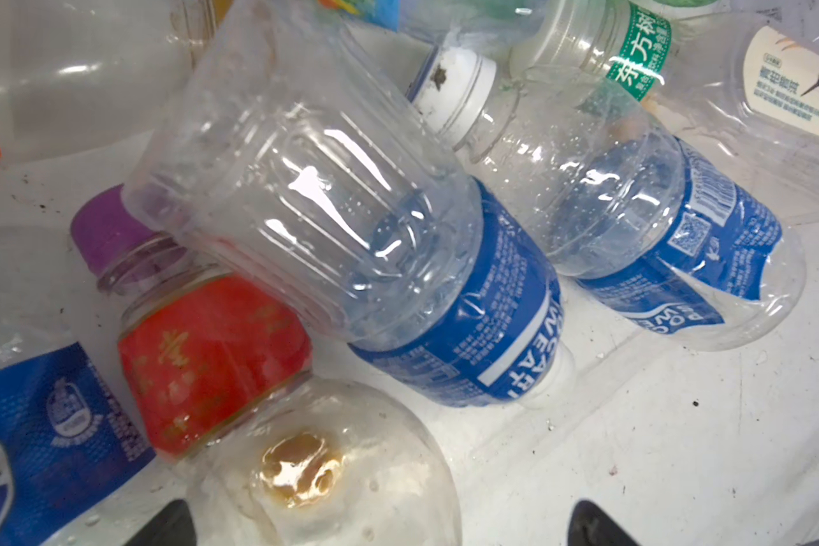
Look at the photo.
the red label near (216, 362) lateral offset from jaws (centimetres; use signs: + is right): -4.4
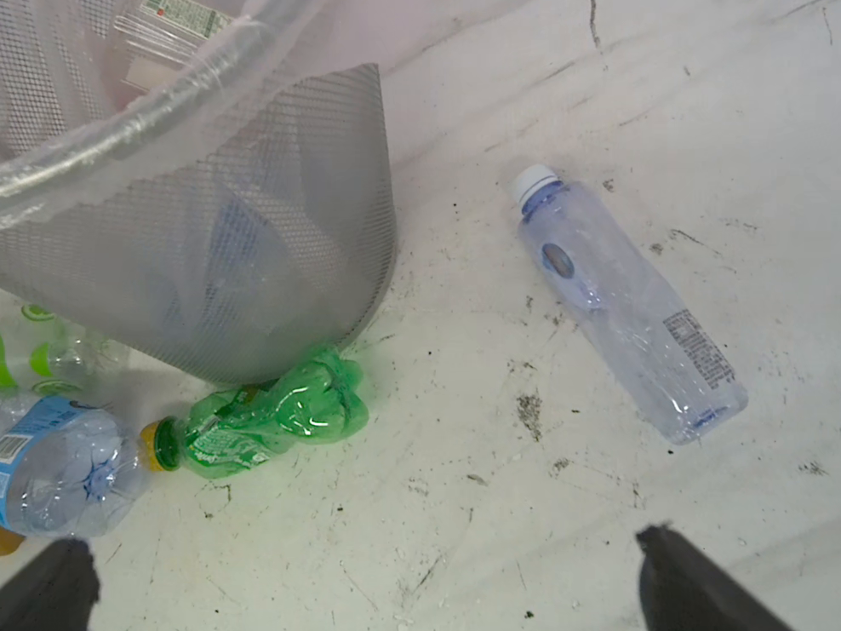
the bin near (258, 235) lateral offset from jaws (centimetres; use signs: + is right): -4.0
